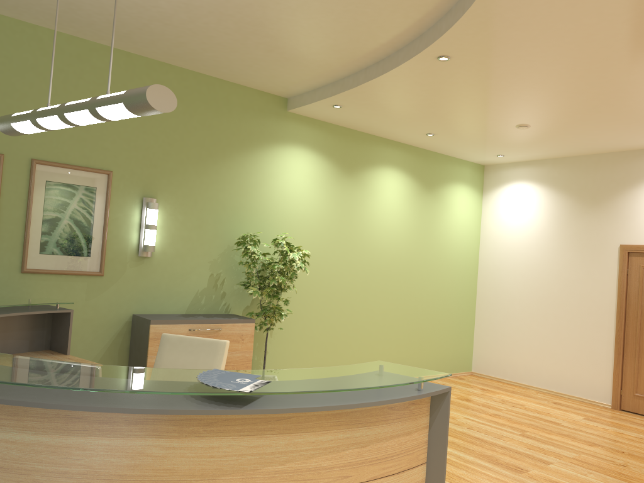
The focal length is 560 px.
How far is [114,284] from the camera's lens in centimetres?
534

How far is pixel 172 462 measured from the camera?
197cm

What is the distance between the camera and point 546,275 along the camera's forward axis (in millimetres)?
8019

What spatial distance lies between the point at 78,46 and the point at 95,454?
429 cm

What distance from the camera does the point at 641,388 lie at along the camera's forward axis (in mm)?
6932

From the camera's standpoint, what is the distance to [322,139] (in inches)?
271

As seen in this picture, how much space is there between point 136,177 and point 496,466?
13.8ft

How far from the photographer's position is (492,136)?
278 inches

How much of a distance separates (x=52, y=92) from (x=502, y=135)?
5067 mm

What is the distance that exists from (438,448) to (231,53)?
4.03 m

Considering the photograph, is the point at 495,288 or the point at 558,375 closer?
the point at 558,375

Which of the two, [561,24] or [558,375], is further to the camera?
[558,375]

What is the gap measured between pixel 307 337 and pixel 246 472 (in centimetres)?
477

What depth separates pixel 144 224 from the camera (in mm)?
5408

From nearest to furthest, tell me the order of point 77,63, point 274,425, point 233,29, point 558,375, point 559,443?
point 274,425 → point 233,29 → point 77,63 → point 559,443 → point 558,375

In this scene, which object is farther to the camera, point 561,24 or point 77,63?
point 77,63

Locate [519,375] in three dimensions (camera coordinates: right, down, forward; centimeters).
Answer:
(291, 197, 822)

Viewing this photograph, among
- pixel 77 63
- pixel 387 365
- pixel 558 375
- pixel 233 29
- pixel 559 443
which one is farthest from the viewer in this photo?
pixel 558 375

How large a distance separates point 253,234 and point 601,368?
4.92 meters

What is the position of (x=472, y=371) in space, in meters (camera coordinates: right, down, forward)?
(2.39, 2.06, 8.85)

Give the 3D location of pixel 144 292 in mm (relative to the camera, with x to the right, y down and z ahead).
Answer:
(-1753, 501, 5523)

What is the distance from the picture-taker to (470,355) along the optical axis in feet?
29.0

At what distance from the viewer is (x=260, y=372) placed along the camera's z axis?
233 centimetres
